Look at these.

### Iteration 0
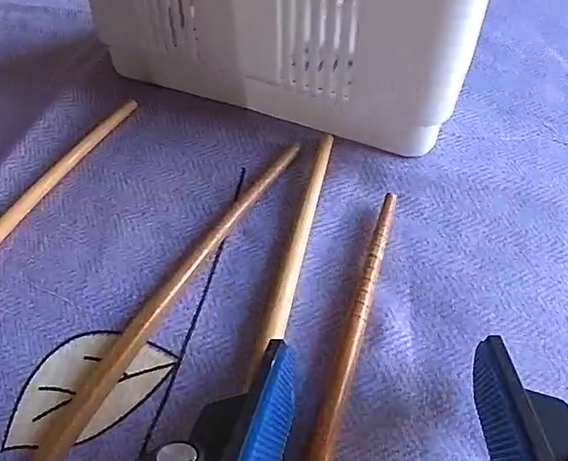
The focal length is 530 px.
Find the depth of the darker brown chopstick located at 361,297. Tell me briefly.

Somewhere near 13.9 cm.

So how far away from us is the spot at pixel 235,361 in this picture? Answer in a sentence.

I'd estimate 13.3 cm.


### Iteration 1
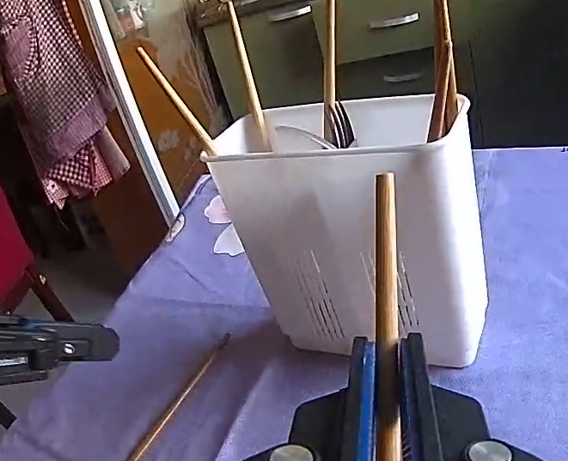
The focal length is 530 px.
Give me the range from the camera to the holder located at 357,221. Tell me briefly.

Roughly 26.6 cm from the viewpoint.

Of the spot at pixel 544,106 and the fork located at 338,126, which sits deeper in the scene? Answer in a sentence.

The spot at pixel 544,106 is further away.

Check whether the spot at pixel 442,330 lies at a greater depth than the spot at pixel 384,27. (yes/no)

No

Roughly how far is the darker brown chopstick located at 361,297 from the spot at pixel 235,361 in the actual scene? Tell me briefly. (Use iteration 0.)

3.7 cm or so.

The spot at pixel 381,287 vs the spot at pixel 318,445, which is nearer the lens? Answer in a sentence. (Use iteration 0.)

Pretty sure it's the spot at pixel 318,445.

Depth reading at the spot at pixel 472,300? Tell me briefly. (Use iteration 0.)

About 13.9 cm.

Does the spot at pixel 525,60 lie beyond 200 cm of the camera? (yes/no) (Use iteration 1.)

No

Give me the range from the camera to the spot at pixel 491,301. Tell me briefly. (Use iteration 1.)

34.5 cm, roughly.

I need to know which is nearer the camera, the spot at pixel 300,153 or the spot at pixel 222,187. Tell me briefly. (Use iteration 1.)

Should be the spot at pixel 300,153.

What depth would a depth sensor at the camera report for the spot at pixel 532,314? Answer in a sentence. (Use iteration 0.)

It's roughly 13.5 cm from the lens.

